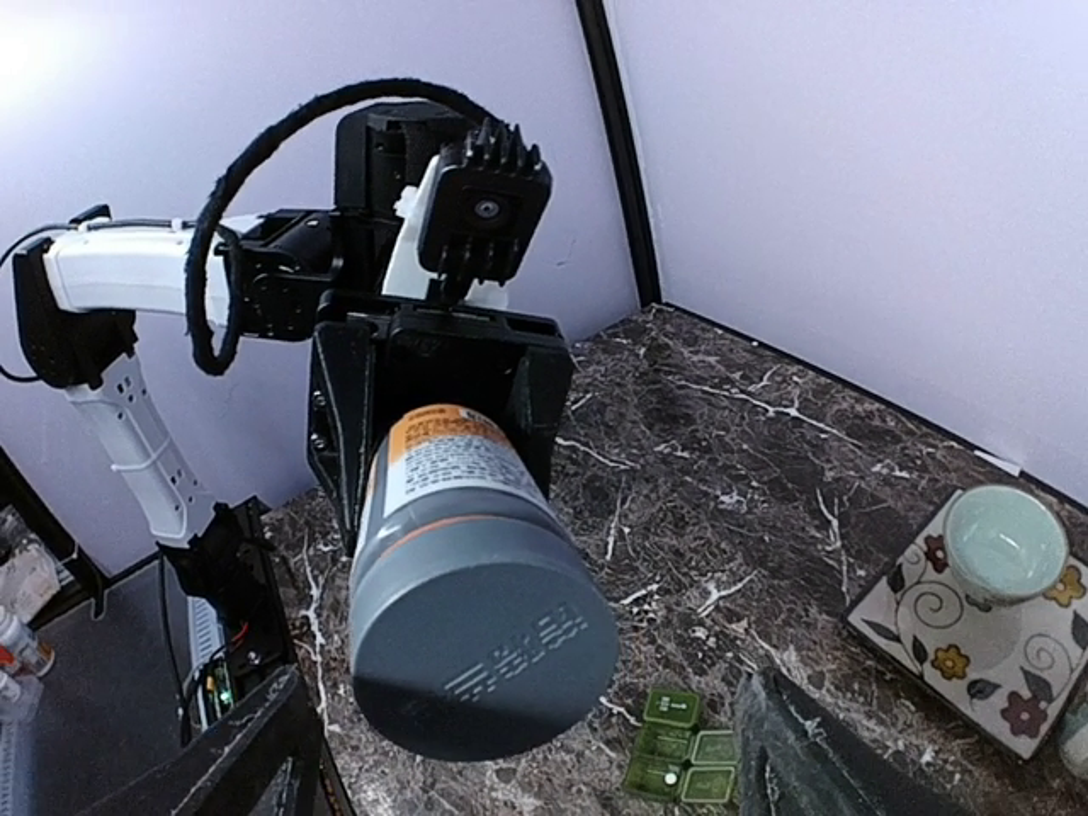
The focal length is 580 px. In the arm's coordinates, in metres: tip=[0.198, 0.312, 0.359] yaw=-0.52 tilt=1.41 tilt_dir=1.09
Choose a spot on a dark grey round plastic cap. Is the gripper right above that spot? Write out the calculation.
Dark grey round plastic cap: at (485, 645)
Spot straight below the gripper: (546, 733)
Gap right in the image ≈ -0.006 m
Gap up in the image ≈ 0.008 m
Image right, in the arm's axes = (cos(yaw), sin(yaw)) = (cos(-0.52), sin(-0.52)) = (0.868, -0.497)
Image up, in the arm's axes = (-sin(yaw), cos(yaw)) = (0.497, 0.868)
Move = gap right * image right + gap up * image up = -0.006 * (0.868, -0.497) + 0.008 * (0.497, 0.868) = (-0.001, 0.010) m
Target = tip + move = (0.198, 0.312) + (-0.001, 0.010) = (0.197, 0.322) m
Length of the move = sqrt((-0.001)^2 + 0.010^2) = 0.010 m
Lined up (within 0.02 m)? 0.010 < 0.02, so yes
